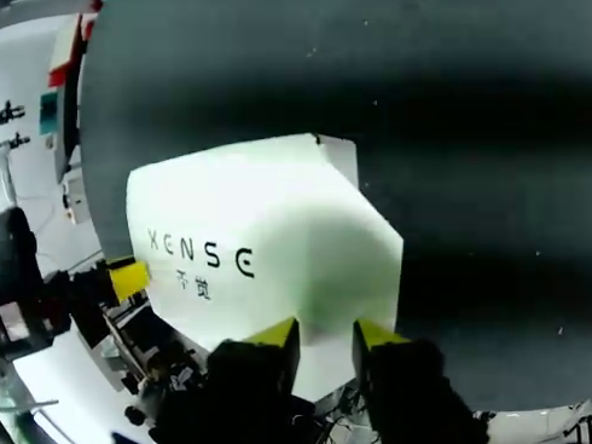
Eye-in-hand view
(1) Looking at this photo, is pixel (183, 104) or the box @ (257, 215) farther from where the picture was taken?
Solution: pixel (183, 104)
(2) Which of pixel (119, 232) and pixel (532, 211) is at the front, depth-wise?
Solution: pixel (532, 211)
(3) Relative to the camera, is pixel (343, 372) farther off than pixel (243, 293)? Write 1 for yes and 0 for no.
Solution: 0
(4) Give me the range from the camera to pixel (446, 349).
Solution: approx. 5.0 in
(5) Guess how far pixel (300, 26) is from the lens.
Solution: approx. 4.7 in
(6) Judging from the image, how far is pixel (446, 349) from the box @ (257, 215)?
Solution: approx. 5.6 in
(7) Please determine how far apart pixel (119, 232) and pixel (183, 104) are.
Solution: approx. 12.6 in
